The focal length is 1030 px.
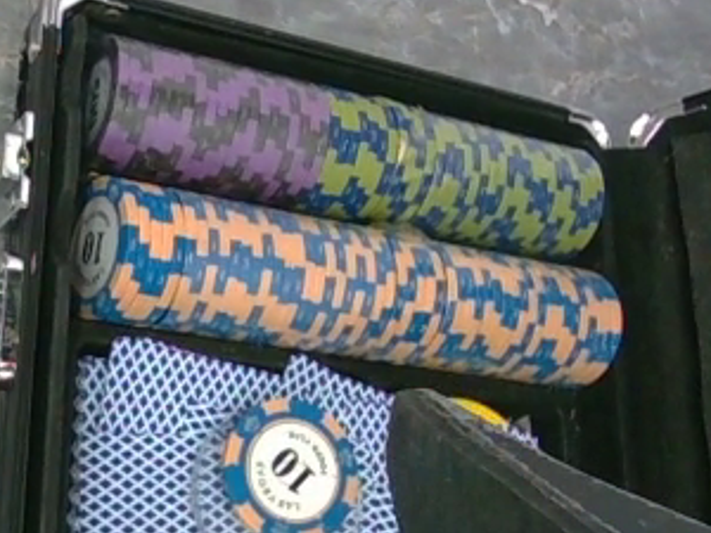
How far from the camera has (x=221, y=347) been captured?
29.1cm

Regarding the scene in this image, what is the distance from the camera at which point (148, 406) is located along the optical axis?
271 millimetres

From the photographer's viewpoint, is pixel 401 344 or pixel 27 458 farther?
pixel 401 344

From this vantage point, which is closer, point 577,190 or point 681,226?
point 577,190

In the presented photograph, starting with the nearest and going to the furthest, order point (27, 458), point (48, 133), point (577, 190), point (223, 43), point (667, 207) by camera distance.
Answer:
point (27, 458), point (48, 133), point (223, 43), point (577, 190), point (667, 207)

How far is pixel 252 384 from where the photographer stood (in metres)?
0.292

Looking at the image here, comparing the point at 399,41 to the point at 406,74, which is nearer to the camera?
the point at 406,74

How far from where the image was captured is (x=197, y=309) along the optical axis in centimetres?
27.4

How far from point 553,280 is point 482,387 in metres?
0.039

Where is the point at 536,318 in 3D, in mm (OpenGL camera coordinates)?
(52, -16, -330)

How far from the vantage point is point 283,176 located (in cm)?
30.1

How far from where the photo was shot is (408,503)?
0.144 m

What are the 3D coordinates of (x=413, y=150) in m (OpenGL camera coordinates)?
(0.016, 0.035, -0.322)

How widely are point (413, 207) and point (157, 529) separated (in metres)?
0.126

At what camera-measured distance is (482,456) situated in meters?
0.120

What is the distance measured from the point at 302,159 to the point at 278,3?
0.094 meters

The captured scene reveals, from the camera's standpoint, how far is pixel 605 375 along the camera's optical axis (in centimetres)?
35.6

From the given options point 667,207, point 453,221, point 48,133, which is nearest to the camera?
point 48,133

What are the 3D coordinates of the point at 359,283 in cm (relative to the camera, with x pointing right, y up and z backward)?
(0.0, -0.5, -29.7)

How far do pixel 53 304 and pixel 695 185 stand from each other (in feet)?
0.756

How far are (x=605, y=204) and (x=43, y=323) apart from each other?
0.200 m

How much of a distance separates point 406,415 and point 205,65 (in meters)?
0.171

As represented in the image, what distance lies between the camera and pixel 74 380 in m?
0.260
